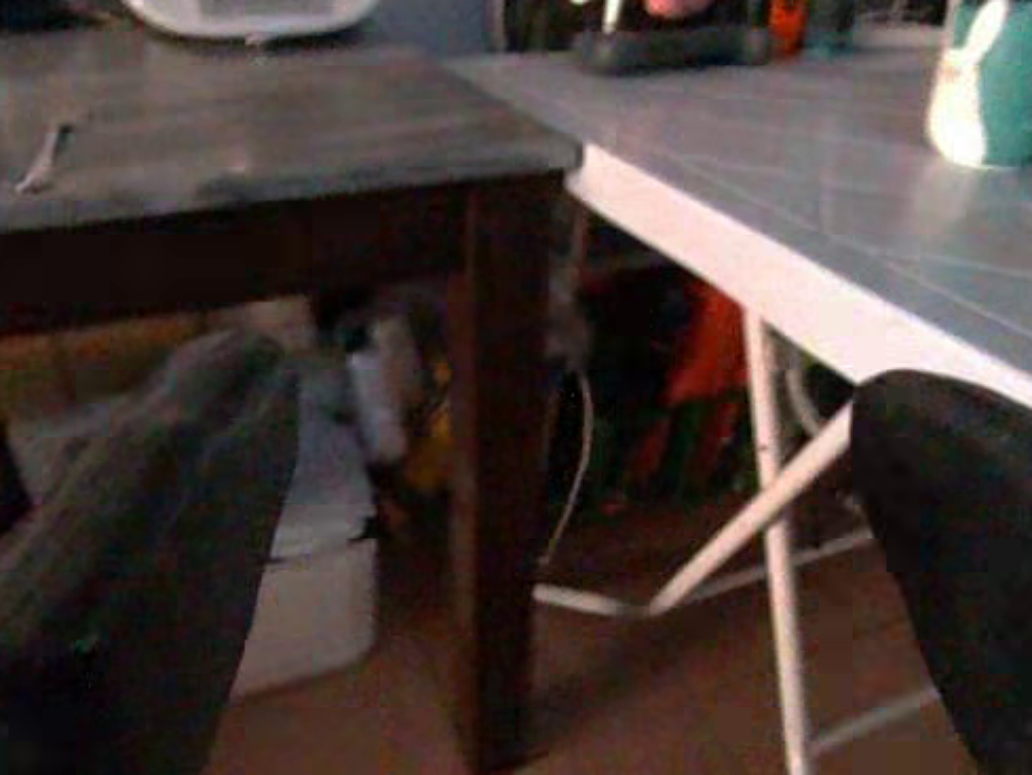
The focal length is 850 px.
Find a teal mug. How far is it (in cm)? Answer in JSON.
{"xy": [1018, 66], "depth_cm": 48.3}
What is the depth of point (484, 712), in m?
0.854
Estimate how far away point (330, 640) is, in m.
1.036
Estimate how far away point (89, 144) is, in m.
0.542
